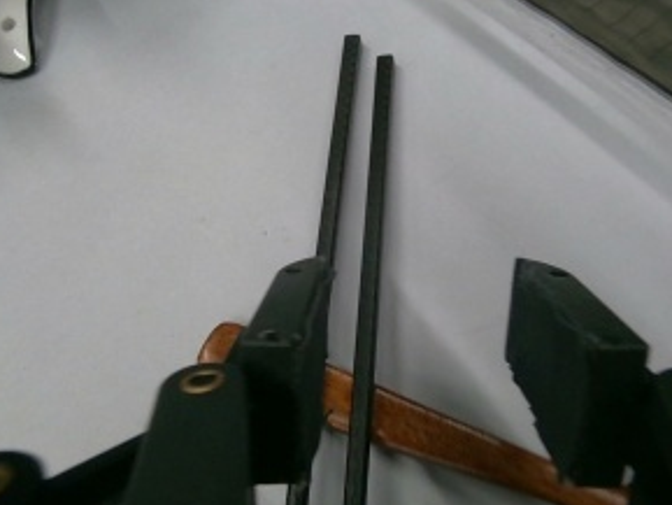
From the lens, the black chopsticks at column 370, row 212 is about 151 mm away.
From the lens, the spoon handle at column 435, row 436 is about 115 mm away.
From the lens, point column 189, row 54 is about 206 mm away.
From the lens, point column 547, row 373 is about 79 mm away.
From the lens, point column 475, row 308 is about 137 mm away.
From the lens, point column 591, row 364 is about 65 mm away.
